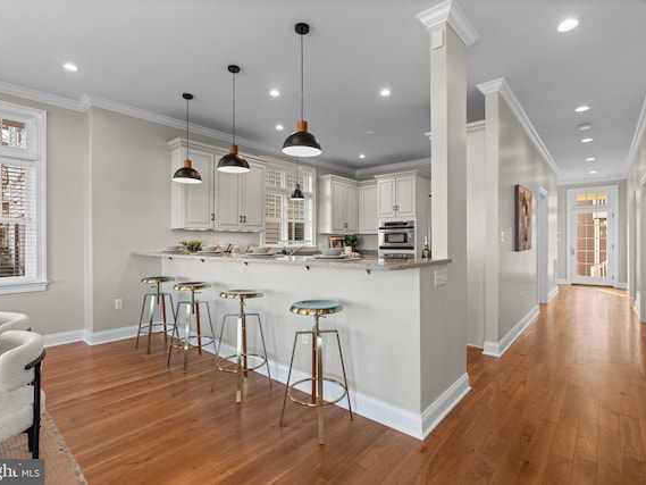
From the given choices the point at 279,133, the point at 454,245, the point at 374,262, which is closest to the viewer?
the point at 374,262

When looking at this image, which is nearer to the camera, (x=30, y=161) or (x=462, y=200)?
(x=462, y=200)

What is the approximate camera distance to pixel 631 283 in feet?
22.9

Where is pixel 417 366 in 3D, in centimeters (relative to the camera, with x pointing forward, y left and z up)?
(220, -61, -80)

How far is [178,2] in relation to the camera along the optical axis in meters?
2.48

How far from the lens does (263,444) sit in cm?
210

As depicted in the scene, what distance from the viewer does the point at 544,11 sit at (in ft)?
8.08

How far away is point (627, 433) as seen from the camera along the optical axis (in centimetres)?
217

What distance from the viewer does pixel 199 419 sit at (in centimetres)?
240

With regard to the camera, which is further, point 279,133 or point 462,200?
point 279,133

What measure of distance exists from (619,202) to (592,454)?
9.17m

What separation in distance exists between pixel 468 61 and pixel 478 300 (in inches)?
97.0

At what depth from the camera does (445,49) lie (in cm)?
251

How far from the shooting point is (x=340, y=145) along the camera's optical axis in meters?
6.12

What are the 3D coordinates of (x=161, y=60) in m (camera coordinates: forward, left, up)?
(3.30, 1.53, 1.73)

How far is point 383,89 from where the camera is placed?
12.5ft

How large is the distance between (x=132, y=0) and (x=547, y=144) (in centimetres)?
630

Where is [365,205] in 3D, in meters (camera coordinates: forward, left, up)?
(7.65, -0.94, 0.84)

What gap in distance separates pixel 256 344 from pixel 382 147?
427 centimetres

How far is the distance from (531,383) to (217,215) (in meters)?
4.31

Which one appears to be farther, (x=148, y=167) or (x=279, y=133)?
(x=279, y=133)

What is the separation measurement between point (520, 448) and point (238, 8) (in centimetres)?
349

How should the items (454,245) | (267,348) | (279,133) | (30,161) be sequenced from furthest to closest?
(279,133), (30,161), (267,348), (454,245)
